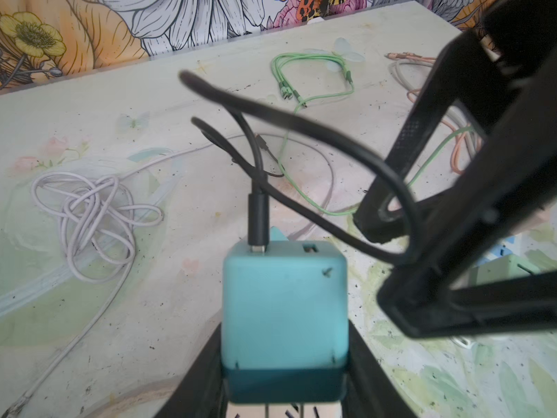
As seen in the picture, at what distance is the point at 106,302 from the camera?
225 millimetres

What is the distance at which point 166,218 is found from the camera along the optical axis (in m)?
0.27

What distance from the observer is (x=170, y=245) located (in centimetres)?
25.6

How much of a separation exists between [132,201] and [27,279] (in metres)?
0.11

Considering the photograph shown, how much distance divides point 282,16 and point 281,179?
0.40m

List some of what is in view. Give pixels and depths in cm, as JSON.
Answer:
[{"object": "black plug", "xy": [258, 217], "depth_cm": 7.8}, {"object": "teal adapter", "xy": [285, 300], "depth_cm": 7.3}]

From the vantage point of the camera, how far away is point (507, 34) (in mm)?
71

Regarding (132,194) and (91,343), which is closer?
(91,343)

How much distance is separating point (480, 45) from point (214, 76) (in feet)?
1.28

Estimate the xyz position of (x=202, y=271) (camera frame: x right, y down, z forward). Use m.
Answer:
(-0.077, 0.059, 0.245)

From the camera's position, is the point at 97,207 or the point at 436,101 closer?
the point at 436,101

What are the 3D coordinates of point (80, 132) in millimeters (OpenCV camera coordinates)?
(-265, -96, 319)

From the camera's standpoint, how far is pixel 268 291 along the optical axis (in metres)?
0.07

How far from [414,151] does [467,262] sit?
0.06 meters

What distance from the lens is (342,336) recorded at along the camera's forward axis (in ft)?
0.24

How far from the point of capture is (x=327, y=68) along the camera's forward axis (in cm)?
41.6

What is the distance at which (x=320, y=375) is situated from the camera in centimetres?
7.4

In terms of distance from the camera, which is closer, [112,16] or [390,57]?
[112,16]
